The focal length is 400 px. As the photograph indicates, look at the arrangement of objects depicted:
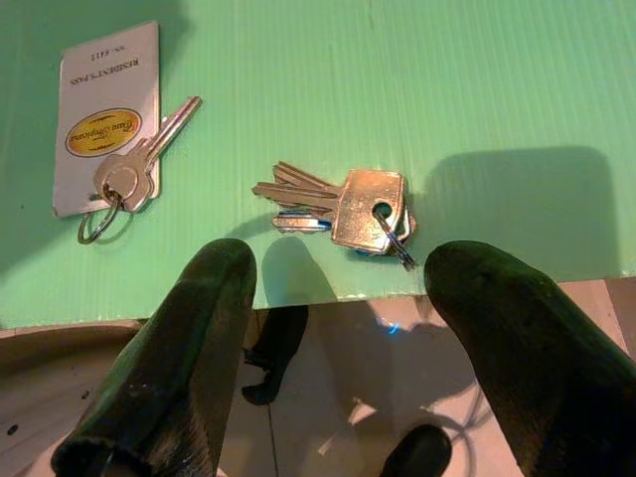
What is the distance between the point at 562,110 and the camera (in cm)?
11.9

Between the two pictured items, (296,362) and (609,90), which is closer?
(609,90)

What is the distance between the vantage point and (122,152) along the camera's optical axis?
15.5 cm

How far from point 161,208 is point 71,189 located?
0.141 ft

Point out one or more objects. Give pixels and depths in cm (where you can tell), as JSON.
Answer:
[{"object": "ring", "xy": [399, 247]}, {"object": "white tag", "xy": [109, 119], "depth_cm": 16.1}]

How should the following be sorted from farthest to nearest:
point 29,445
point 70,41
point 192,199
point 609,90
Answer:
point 29,445
point 70,41
point 192,199
point 609,90

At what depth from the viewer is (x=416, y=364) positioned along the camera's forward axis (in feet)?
1.90

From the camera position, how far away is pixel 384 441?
1.874 ft

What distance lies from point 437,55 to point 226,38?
0.08 m

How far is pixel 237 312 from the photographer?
0.08 meters

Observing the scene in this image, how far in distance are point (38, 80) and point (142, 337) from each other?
0.17m

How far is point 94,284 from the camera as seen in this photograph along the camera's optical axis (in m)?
0.15

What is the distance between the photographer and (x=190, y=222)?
0.14 meters

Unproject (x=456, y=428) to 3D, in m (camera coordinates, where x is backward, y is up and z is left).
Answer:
(-0.548, -0.268, -0.190)

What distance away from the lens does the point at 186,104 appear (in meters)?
0.15

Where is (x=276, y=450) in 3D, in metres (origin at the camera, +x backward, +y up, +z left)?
(-0.609, -0.332, 0.065)

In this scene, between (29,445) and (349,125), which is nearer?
(349,125)

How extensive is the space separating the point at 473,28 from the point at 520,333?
10.9cm
